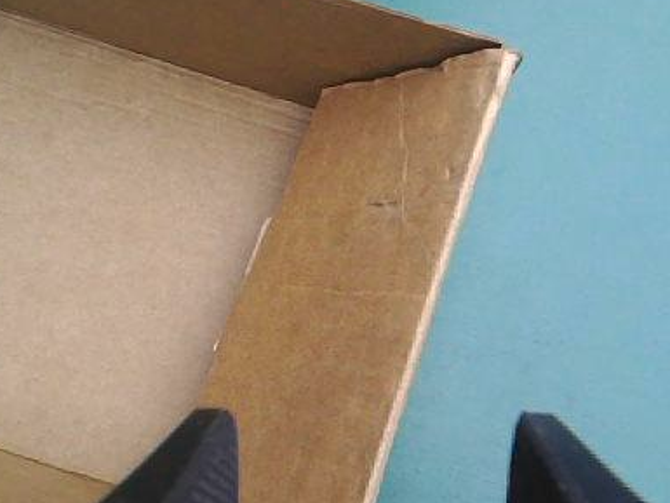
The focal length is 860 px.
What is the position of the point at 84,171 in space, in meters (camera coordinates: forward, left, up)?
(0.359, 0.103, 0.033)

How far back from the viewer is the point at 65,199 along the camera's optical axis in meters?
0.355

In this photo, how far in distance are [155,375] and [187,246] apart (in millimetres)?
53

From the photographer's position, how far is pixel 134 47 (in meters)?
0.368

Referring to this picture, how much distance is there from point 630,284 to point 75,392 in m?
0.233

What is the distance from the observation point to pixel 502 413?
35.3 centimetres

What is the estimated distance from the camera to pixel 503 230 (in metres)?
0.374

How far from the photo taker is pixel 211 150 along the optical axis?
0.363 meters

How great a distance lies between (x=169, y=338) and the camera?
344 mm

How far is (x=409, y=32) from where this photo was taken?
0.912 ft

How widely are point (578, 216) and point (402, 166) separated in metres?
0.129

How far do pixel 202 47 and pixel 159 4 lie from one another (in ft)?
0.102

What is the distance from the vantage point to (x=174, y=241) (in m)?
0.353

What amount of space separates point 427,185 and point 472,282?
0.374 feet

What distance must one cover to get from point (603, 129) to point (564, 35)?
0.161 feet

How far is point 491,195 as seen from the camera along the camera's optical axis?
0.378m

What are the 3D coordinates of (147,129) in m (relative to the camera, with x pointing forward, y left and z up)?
(0.365, 0.079, 0.051)

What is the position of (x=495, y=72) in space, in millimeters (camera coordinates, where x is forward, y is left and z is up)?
(263, -49, 55)
